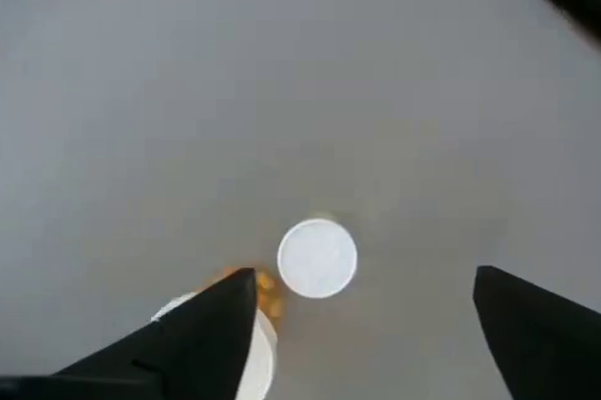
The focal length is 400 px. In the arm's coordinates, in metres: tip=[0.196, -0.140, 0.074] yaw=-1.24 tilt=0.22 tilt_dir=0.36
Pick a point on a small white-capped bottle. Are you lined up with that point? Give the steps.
Small white-capped bottle: pixel (319, 259)
Spot straight below the gripper: (361, 236)
Error right in the image ≈ -0.017 m
Error up in the image ≈ 0.003 m
Image right, in the arm's axes = (cos(yaw), sin(yaw)) = (cos(-1.24), sin(-1.24)) = (0.325, -0.946)
Image up, in the arm's axes = (-sin(yaw), cos(yaw)) = (0.946, 0.325)
Move = error right * image right + error up * image up = -0.017 * (0.325, -0.946) + 0.003 * (0.946, 0.325) = (-0.003, 0.017) m
New position = tip + move = (0.196, -0.140) + (-0.003, 0.017) = (0.193, -0.123) m
Distance to move = sqrt((-0.003)^2 + 0.017^2) = 0.017 m
Lined up (within 0.02 m)? 0.017 < 0.02, so yes
